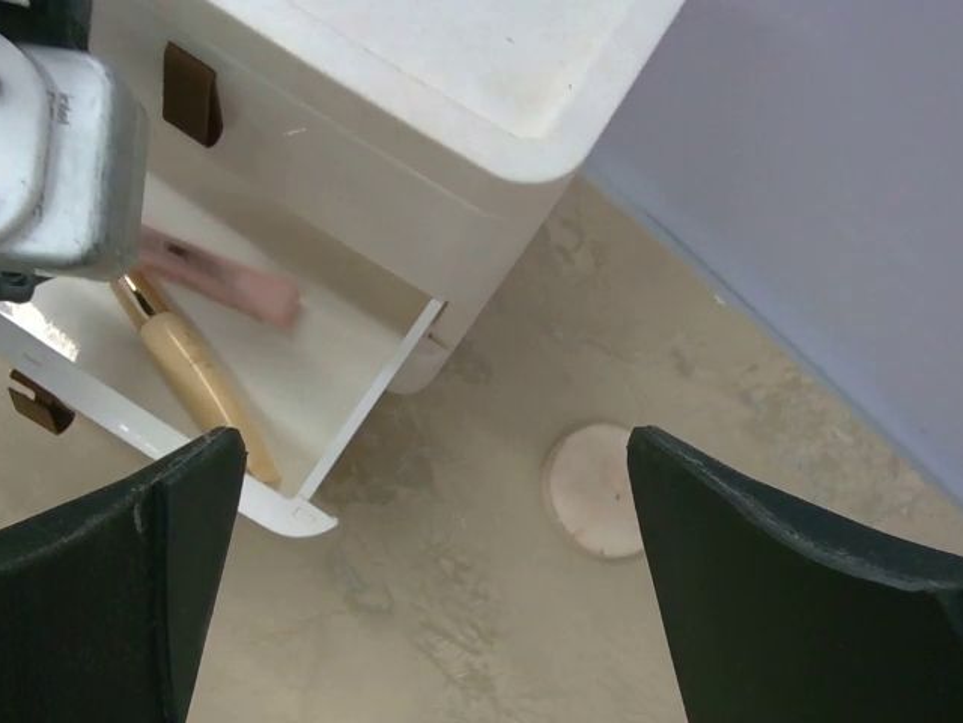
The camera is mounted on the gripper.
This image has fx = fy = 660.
Would pushing the pink SVMY tube seen at (241, 286) toward the gripper mean moving it rightward in the camera's view?
[1] no [2] yes
2
Would turning the camera to the right make the drawer seen at (312, 372) drift toward the edge of the frame?
[1] yes [2] no
1
